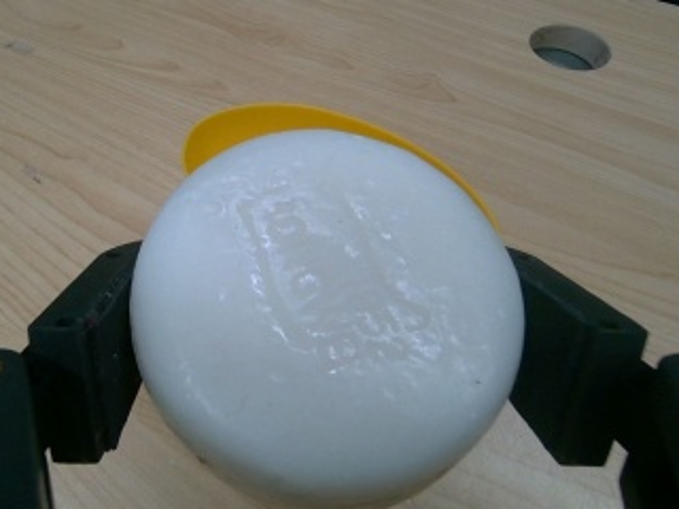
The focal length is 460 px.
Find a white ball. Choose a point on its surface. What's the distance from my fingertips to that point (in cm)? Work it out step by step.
Where the fingertips would meet: at (309, 281), depth ≈ 11.2 cm
White ball: at (327, 308), depth ≈ 6.1 cm
Ahead = object depth − fingertip depth = 6.1 − 11.2 = -5.1 cm
Right of the fingertips ≈ -0.2 cm
Down from the fingertips ≈ 0.1 cm
Distance = √(ahead² + right² + down²) = √((-5.1)² + (-0.2)² + 0.1²) = 5.1 cm
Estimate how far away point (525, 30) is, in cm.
31.2
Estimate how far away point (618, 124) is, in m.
0.262
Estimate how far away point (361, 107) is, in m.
0.275
